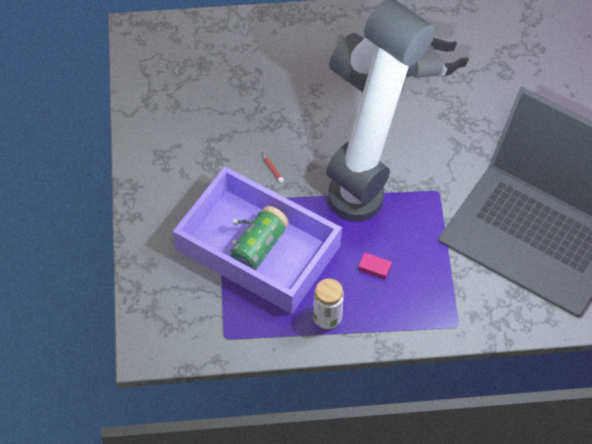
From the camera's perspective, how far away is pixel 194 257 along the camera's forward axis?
2.86 m

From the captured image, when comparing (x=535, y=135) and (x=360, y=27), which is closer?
(x=535, y=135)

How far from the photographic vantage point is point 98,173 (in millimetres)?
3912

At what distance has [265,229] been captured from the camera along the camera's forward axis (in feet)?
9.27

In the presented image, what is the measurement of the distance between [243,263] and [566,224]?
71.8 centimetres

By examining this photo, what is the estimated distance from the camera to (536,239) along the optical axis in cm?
289.1

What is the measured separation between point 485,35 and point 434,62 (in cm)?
44.1

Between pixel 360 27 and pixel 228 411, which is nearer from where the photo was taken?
pixel 360 27

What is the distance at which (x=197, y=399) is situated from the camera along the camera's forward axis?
3521 mm

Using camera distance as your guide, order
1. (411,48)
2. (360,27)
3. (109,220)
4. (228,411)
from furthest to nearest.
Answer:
1. (109,220)
2. (228,411)
3. (360,27)
4. (411,48)

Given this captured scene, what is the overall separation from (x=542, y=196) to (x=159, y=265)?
86.5cm

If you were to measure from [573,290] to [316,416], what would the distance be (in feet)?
2.29

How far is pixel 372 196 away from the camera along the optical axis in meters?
2.88

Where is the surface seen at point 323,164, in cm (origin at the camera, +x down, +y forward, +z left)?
(-13.1, 301.2, -6.3)

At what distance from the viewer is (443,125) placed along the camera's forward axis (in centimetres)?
307.5

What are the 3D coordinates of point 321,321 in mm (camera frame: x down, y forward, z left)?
(207, 2755, -53)

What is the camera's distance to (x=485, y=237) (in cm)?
289.3
